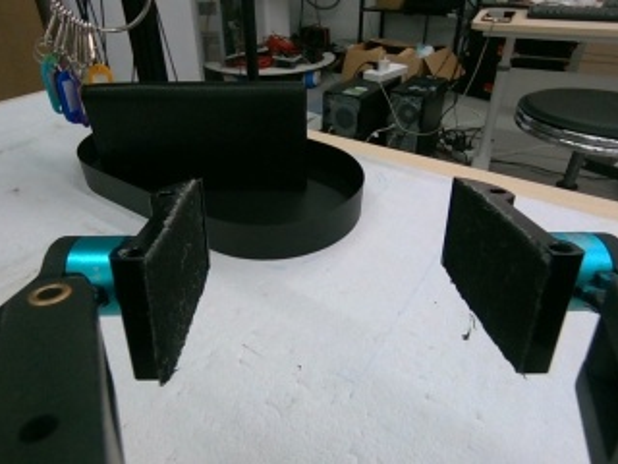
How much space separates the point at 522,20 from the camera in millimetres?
1187

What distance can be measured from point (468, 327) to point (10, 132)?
0.57 metres

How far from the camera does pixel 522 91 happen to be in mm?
1603

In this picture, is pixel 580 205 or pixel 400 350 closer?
pixel 400 350

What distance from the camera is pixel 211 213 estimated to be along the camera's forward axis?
35.5 cm

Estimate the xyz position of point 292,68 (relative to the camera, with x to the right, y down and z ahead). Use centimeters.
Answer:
(-12.6, -122.6, 314.4)

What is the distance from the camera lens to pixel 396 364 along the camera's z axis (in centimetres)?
22.7

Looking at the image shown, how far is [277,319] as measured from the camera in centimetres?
25.3

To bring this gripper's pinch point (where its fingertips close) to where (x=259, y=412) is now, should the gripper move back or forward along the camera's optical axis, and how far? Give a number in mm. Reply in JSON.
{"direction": "forward", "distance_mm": 90}

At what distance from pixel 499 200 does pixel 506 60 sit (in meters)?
1.70

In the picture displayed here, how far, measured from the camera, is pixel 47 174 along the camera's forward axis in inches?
16.32

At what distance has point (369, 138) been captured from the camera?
1.71m

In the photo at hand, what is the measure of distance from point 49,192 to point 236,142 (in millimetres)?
188

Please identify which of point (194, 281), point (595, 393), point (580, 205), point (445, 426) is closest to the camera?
point (595, 393)

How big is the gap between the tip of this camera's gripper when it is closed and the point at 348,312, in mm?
154

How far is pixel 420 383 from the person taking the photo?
217 mm

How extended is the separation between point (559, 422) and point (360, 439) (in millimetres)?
94

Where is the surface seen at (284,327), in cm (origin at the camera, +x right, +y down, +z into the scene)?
(-1.4, 5.6, 24.8)

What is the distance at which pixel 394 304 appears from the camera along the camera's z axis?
26.5 cm

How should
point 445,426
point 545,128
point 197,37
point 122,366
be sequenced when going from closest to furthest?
point 445,426 → point 122,366 → point 545,128 → point 197,37

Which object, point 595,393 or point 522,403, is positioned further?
point 522,403

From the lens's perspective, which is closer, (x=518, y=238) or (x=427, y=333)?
(x=518, y=238)

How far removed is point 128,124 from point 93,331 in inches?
13.05

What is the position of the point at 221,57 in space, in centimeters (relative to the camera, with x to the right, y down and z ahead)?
(-66.1, -131.1, 311.6)

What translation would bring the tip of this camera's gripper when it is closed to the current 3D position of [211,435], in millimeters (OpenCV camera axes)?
(-50, 88, 80)

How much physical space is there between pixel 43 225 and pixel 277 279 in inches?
8.25

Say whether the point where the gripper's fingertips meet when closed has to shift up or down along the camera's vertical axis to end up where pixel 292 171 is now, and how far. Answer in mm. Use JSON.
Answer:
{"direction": "up", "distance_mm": 60}
